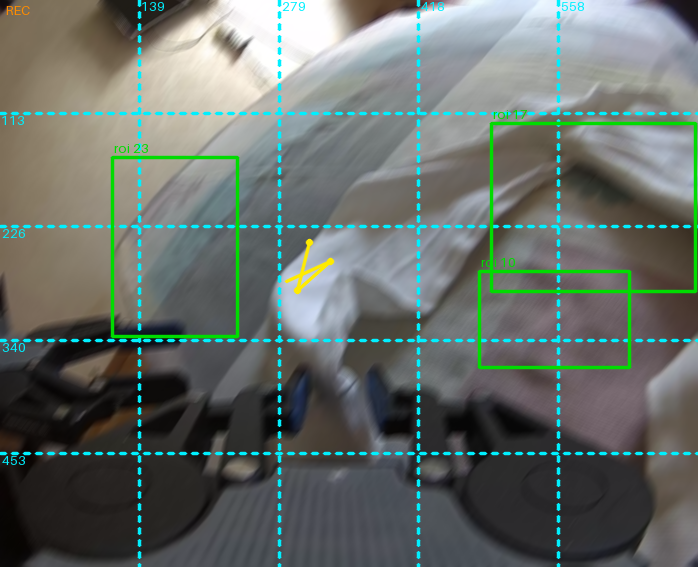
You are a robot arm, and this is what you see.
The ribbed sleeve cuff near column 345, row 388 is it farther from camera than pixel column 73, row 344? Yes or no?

No.

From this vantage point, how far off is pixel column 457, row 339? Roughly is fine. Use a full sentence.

Pixel column 457, row 339 lies at roughly 186mm from the camera.

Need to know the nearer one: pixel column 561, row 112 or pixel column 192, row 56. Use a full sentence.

In this photo, of pixel column 561, row 112 and pixel column 192, row 56, the one closer to the camera is pixel column 561, row 112.

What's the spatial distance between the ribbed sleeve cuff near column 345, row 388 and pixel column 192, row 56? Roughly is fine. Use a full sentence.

The distance from the ribbed sleeve cuff near column 345, row 388 to pixel column 192, row 56 is 1848mm.

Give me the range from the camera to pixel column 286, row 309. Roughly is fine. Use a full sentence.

The z-distance from the camera to pixel column 286, row 309 is 176mm.

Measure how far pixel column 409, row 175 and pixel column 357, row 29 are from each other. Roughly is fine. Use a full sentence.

As the crow flies, pixel column 409, row 175 to pixel column 357, row 29 is 2373mm.

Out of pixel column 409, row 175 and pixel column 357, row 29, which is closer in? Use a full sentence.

Depth-wise, of pixel column 409, row 175 and pixel column 357, row 29, the nearer is pixel column 409, row 175.

